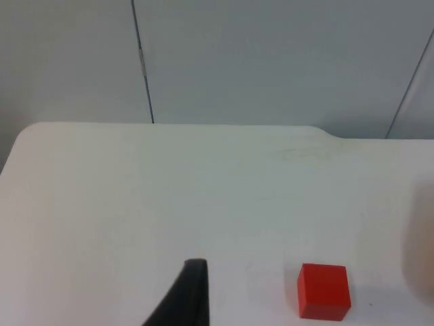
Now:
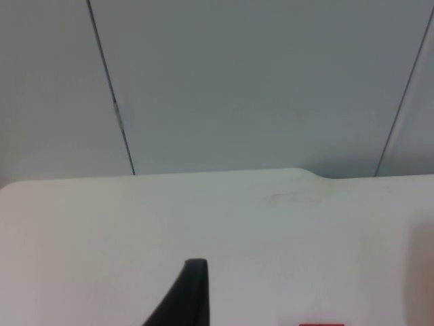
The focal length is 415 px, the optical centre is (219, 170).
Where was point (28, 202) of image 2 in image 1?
[51, 141]
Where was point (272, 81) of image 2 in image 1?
[295, 36]
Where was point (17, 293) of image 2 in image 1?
[42, 222]
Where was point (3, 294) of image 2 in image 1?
[29, 222]
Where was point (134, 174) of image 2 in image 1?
[153, 122]
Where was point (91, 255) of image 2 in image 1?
[111, 193]
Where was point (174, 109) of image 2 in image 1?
[197, 59]
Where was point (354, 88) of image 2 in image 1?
[374, 48]
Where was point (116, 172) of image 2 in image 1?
[136, 118]
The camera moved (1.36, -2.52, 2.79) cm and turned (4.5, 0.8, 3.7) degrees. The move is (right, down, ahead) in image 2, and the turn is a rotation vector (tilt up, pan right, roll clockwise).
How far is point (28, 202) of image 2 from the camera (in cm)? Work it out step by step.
Match in image 1: (51, 141)
Lens distortion: small
Corrected for the turn = (51, 141) rotated by (-4.5, -0.8, -3.7) degrees = (44, 185)
Disparity in y = 185 − 202 = -17 px
Pixels from centre = 185 − 170 = 15 px
Depth = (focal length × move down − pixels from centre × move ahead) / disparity = (415 × (-2.52) − 15 × 2.79) / (-17) = (-1045.8 − 41.85) / (-17) = -1087.65 / (-17) = 64.0 cm
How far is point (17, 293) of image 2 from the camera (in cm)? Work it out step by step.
Match in image 1: (42, 222)
Lens distortion: small
Corrected for the turn = (42, 222) rotated by (-4.5, -0.8, -3.7) degrees = (37, 268)
Disparity in y = 268 − 293 = -25 px
Pixels from centre = 268 − 170 = 98 px
Depth = (focal length × move down − pixels from centre × move ahead) / disparity = (415 × (-2.52) − 98 × 2.79) / (-25) = (-1045.8 − 273.42) / (-25) = -1319.22 / (-25) = 52.8 cm
